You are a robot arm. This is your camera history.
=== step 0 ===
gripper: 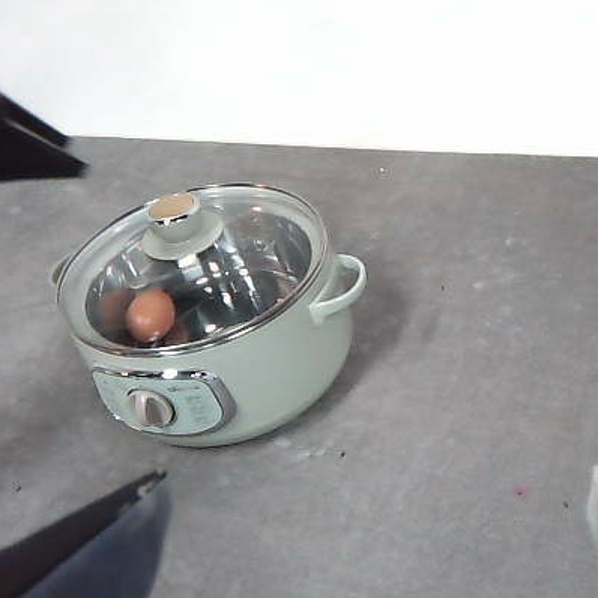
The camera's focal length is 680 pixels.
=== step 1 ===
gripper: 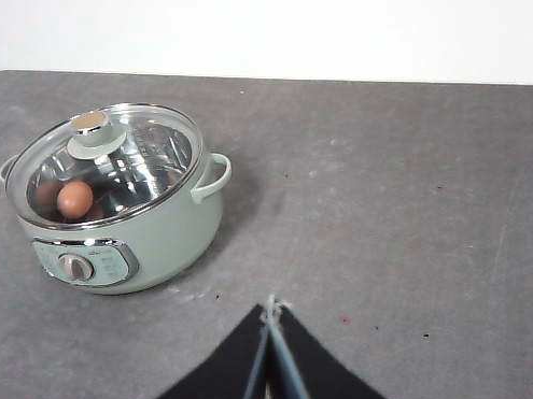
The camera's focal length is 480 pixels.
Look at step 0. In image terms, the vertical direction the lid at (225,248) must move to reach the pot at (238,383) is down.
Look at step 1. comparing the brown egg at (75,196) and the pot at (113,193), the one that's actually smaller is the brown egg.
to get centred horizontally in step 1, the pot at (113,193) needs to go right.
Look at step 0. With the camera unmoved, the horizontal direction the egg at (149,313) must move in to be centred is right.
